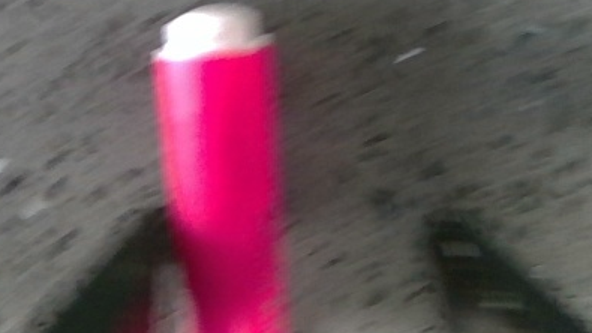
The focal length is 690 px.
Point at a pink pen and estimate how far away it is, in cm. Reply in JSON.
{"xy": [215, 57], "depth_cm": 8.5}
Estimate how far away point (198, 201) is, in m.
0.09
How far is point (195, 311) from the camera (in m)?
0.09
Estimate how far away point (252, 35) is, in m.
0.09
